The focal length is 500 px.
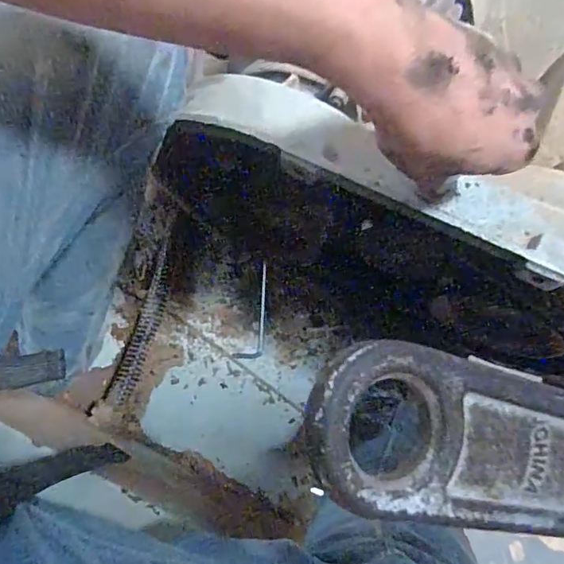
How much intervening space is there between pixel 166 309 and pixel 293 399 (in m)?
0.194

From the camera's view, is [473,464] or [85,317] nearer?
[473,464]

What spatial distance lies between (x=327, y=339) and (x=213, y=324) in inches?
5.70

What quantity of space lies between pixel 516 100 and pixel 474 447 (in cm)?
19.7

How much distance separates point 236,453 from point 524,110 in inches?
18.97

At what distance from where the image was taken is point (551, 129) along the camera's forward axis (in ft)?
1.451

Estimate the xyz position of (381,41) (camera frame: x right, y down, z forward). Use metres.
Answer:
(0.040, -0.096, 0.213)

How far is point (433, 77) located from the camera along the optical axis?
0.748 feet

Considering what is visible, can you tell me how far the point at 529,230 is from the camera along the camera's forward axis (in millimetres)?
345

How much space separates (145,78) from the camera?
0.325 meters

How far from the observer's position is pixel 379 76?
220 mm

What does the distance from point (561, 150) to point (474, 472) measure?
40.1cm

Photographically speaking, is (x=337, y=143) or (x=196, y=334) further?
(x=196, y=334)

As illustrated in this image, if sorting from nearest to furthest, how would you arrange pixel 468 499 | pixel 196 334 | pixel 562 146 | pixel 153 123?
pixel 468 499 → pixel 153 123 → pixel 562 146 → pixel 196 334

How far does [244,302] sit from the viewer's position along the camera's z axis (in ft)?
2.081

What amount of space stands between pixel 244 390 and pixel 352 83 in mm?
458

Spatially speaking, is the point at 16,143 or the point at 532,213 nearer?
the point at 16,143

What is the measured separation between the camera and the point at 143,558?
0.765 ft

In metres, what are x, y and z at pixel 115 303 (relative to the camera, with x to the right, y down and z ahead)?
(-0.211, 0.028, 0.626)

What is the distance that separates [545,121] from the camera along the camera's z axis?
1.471ft

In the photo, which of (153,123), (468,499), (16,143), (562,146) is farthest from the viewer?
(562,146)

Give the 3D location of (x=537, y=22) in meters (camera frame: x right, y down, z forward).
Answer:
(0.372, -0.376, 0.785)

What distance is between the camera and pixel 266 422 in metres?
0.606
